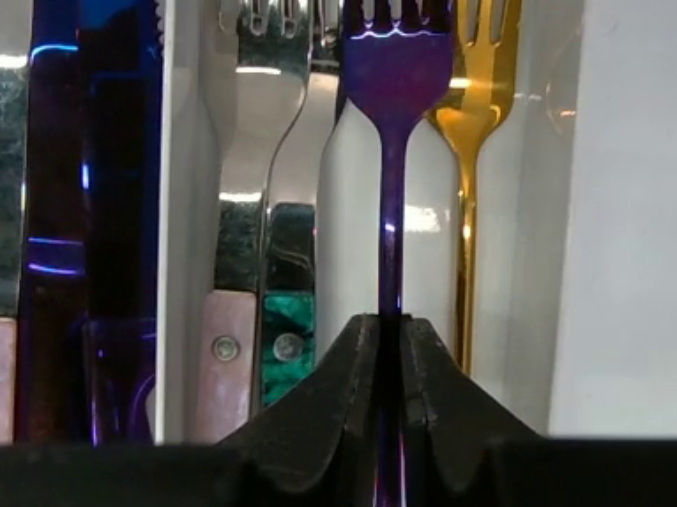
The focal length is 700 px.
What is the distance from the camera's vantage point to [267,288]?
0.519ft

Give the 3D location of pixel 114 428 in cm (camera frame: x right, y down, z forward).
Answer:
(-5.1, 4.0, 16.3)

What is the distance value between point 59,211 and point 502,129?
3.99 inches

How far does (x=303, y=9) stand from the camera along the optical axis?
5.82 inches

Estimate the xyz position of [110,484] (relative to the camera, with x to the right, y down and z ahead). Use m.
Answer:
(-0.011, 0.011, 0.034)

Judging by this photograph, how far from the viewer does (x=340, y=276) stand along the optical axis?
0.536 ft

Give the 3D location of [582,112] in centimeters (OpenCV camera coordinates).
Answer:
(5.9, -3.4, 16.3)

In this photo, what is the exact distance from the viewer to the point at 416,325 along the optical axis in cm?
13.6

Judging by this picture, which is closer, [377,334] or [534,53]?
[377,334]

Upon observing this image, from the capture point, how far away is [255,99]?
150 millimetres

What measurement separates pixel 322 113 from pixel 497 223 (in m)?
0.049

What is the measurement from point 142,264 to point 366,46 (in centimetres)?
6.8

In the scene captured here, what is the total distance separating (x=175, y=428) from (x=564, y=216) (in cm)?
10.3

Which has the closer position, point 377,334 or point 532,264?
point 377,334

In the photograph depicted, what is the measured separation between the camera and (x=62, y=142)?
0.501ft

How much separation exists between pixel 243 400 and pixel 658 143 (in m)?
0.116

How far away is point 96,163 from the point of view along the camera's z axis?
154 mm

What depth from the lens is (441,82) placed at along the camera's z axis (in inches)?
5.80

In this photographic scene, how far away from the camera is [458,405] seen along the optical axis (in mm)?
92

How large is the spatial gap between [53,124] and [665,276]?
0.485 feet

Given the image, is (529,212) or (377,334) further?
(529,212)
